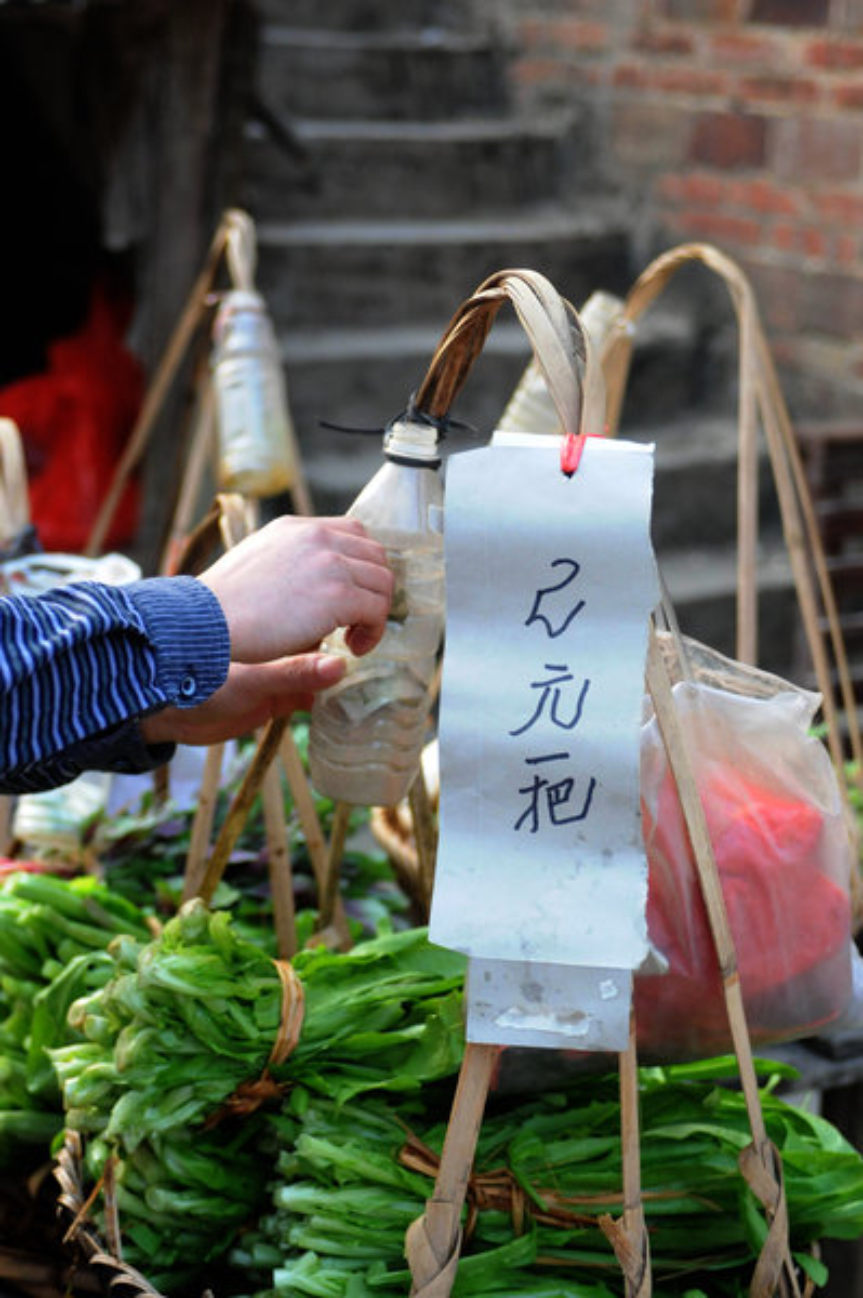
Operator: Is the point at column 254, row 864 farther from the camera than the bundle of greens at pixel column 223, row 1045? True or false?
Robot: true
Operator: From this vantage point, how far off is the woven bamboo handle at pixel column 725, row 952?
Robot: roughly 1.2 metres
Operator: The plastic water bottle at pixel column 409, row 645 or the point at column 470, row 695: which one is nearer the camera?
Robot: the point at column 470, row 695
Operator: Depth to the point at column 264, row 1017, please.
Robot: roughly 1.3 metres
